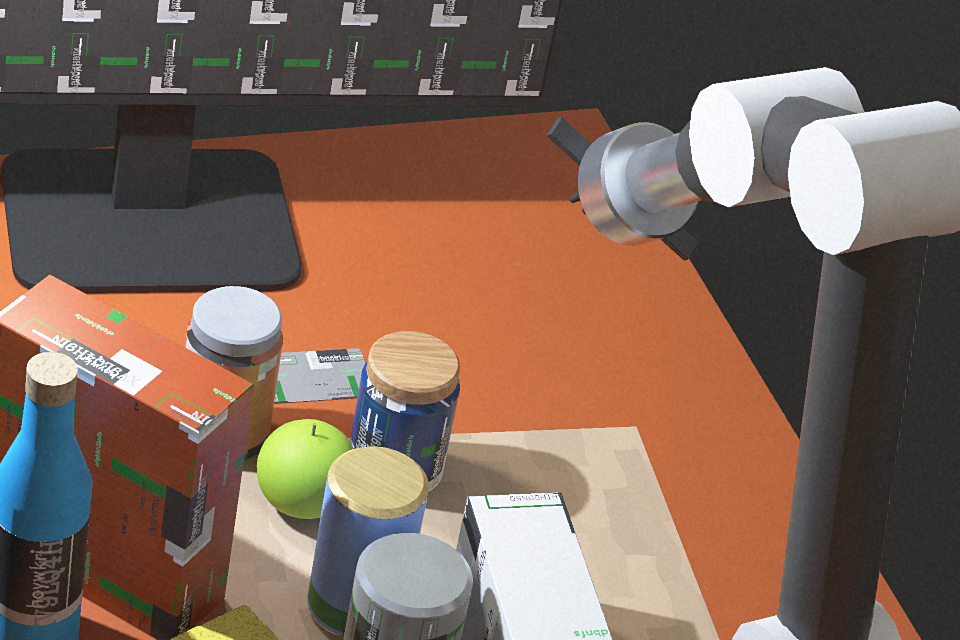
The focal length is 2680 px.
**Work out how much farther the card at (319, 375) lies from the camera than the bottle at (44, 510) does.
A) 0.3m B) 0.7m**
A) 0.3m

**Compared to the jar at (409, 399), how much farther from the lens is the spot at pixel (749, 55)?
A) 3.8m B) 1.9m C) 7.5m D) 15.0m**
B) 1.9m

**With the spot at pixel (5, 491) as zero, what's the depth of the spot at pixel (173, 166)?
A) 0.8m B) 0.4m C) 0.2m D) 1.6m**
B) 0.4m

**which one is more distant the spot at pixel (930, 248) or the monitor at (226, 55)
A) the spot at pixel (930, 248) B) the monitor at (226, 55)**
A) the spot at pixel (930, 248)

